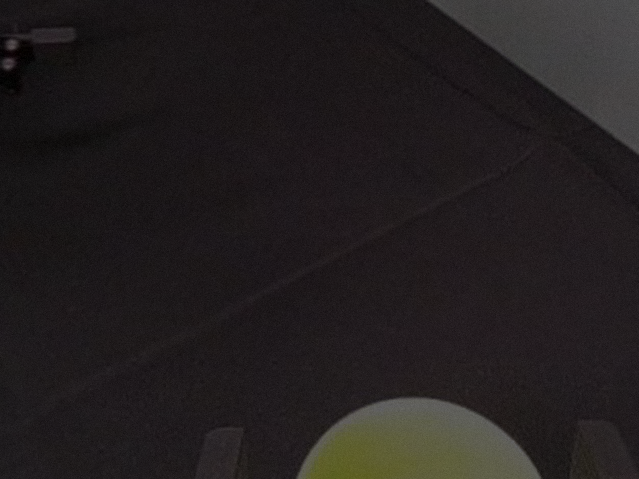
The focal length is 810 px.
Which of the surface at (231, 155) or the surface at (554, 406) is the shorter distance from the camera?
The surface at (554, 406).

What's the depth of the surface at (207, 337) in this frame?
About 35.6 centimeters.

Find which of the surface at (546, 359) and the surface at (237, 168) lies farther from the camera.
The surface at (237, 168).

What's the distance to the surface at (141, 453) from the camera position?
About 31.8 centimeters.

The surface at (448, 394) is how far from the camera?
About 33.8 centimeters.

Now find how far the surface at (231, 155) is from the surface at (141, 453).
About 17.6 centimeters.

